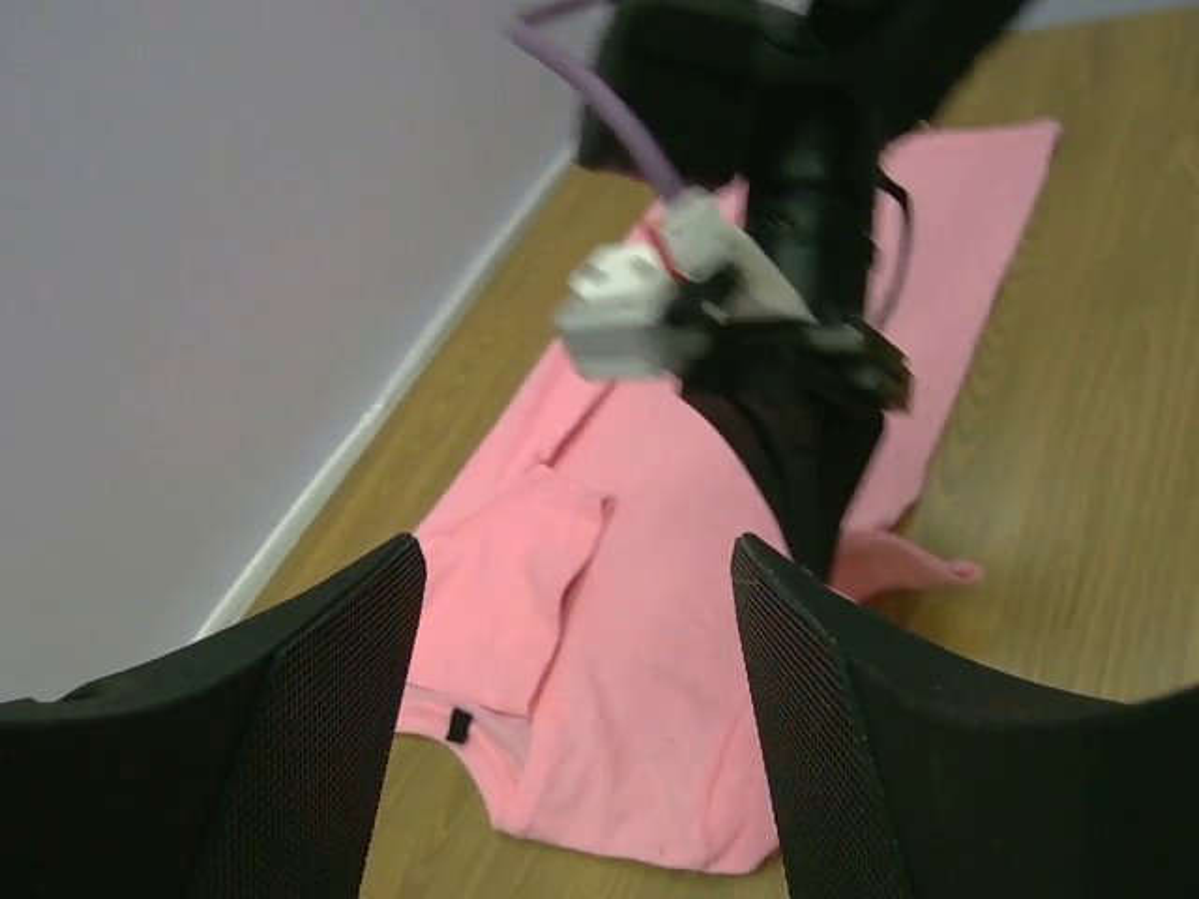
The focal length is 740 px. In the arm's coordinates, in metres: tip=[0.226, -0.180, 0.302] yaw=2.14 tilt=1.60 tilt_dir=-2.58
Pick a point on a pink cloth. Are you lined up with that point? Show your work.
Pink cloth: pixel (581, 626)
Where the gripper would land if it went straight down: (859, 848)
Offset right in the picture ≈ -0.146 m
Offset up in the picture ≈ 0.147 m
Picture right, in the arm's axes = (cos(yaw), sin(yaw)) = (cos(2.14), sin(2.14)) = (-0.539, 0.842)
Picture up, in the arm's axes = (-sin(yaw), cos(yaw)) = (-0.842, -0.539)
Move = offset right × picture right + offset up × picture up = -0.146 × (-0.539, 0.842) + 0.147 × (-0.842, -0.539) = (-0.045, -0.202) m
New position = tip + move = (0.226, -0.180) + (-0.045, -0.202) = (0.181, -0.382) m
Distance to move = √((-0.045)² + (-0.202)²) = 0.207 m
Lined up (within 0.02 m)? 0.207 ≥ 0.02, so no
